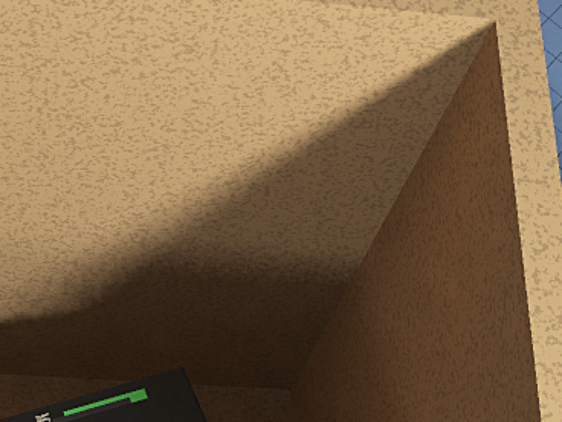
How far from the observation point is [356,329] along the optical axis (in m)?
0.52

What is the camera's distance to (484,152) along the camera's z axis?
41.7 centimetres

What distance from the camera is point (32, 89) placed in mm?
435

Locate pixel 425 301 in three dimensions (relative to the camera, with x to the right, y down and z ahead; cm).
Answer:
(3.6, 2.3, 45.6)

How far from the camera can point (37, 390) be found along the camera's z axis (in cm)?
58.3

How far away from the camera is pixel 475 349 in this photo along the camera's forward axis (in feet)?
1.36

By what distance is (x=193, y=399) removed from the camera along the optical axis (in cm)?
48.7

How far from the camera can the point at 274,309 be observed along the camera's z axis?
0.55 meters

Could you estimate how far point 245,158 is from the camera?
46.8 cm

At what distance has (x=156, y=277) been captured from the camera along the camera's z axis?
526 mm
